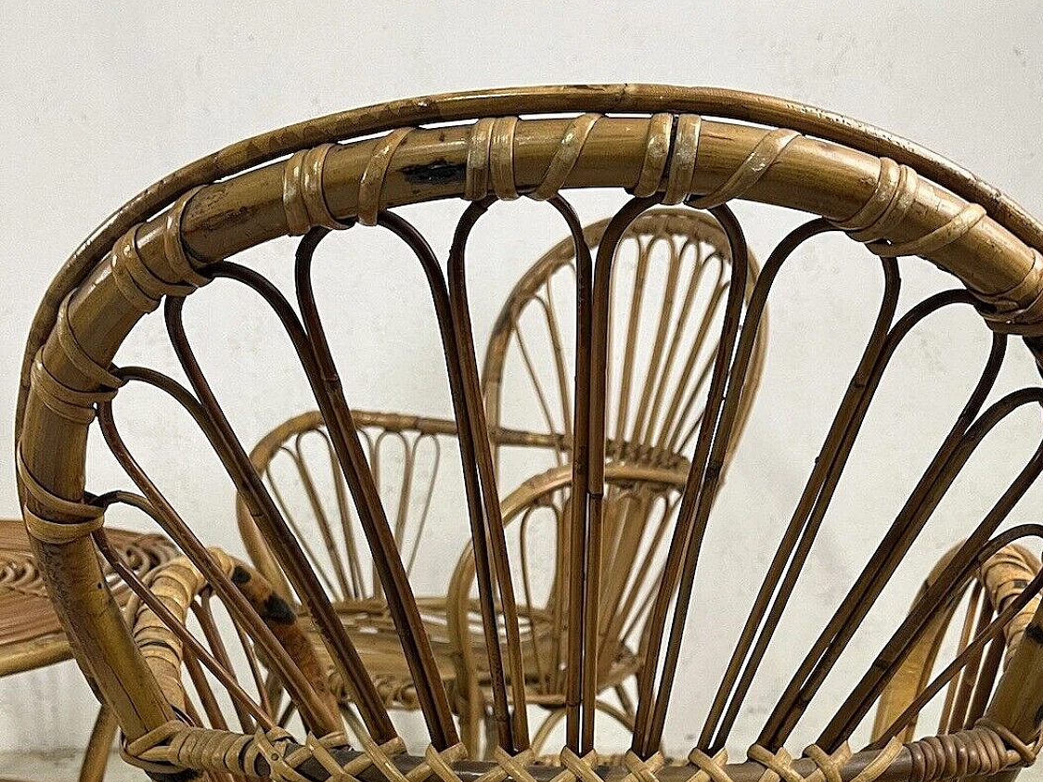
<question>distance camera the rattan strap wrap at (x=569, y=768)
Tell me briefly.</question>
<answer>80.5 cm from the camera.</answer>
<question>distance camera point (x=948, y=190)
Tell me briefly.</question>
<answer>70.8 cm from the camera.</answer>
<question>distance camera point (x=473, y=159)
Tell me briefly.</question>
<answer>67.9 cm from the camera.</answer>
<question>distance camera point (x=418, y=121)
Tell me briefly.</question>
<answer>69.5 cm from the camera.</answer>
<question>distance camera point (x=455, y=152)
Tell me briefly.</question>
<answer>68.1 cm from the camera.</answer>
<question>Using depth, how far is point (x=473, y=159) from the rattan strap wrap at (x=569, y=768)? Answer in a sentence.</question>
<answer>I'd say 30.6 cm.</answer>
